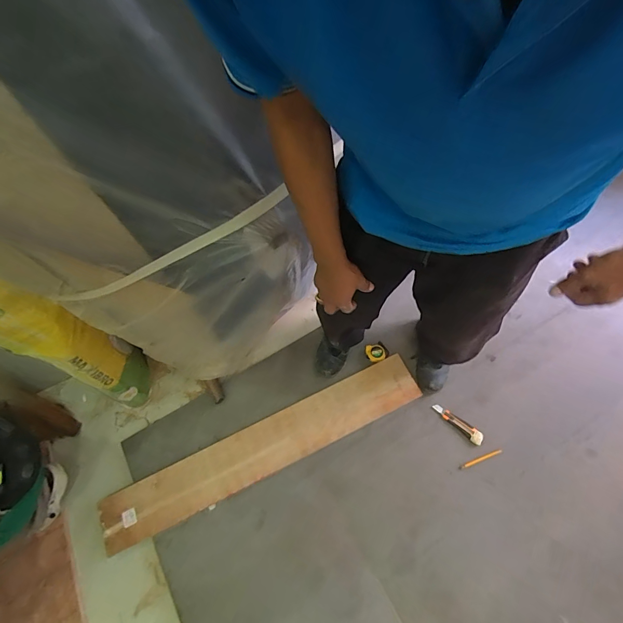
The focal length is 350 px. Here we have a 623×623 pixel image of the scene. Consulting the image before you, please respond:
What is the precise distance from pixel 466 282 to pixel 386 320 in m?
0.69

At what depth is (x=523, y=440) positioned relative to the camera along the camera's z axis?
1177 millimetres

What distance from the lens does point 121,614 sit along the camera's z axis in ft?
3.49

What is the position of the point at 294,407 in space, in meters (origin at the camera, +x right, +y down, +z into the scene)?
(-0.060, 0.341, 1.260)

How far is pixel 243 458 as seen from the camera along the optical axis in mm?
1176

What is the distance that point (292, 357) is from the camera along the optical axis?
53.97 inches

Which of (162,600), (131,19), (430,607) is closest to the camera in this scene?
(131,19)

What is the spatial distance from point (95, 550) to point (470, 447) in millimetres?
1249

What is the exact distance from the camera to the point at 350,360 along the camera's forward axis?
1.32 metres

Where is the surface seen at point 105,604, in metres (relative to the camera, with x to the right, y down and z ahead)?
(-0.623, 0.885, 1.068)

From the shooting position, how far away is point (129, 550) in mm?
1140

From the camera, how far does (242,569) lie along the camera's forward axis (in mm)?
1041

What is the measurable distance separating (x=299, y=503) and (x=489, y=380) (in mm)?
781

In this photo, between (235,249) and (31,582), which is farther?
(31,582)

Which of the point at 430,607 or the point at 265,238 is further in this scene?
the point at 430,607

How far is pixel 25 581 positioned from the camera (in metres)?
1.13

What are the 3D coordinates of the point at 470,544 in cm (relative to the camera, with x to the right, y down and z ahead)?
(47.8, 69.9, 106.3)

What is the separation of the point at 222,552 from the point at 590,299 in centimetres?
114.1

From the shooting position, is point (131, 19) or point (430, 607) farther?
point (430, 607)

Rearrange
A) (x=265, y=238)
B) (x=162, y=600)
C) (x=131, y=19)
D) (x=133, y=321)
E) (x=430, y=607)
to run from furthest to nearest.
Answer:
(x=162, y=600) > (x=430, y=607) > (x=133, y=321) > (x=265, y=238) > (x=131, y=19)

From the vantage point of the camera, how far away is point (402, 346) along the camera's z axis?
131.6cm

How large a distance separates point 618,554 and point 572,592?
0.18 meters

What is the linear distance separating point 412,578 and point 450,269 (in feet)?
3.06
